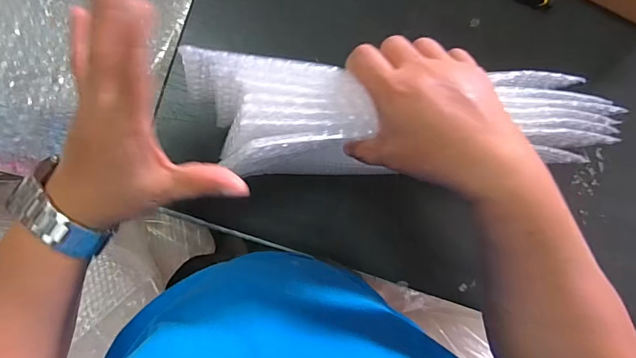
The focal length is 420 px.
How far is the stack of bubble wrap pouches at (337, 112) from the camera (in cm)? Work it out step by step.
Opposite edges: (188, 93), (621, 124)
Physical span: about 33.0 cm
Span in pixels = sqrt((621 - 188)^2 + (124 - 93)^2) = 434 px
Distance = focal length * physical span / span in pixels = 420 * 33.0 / 434 = 31.9 cm
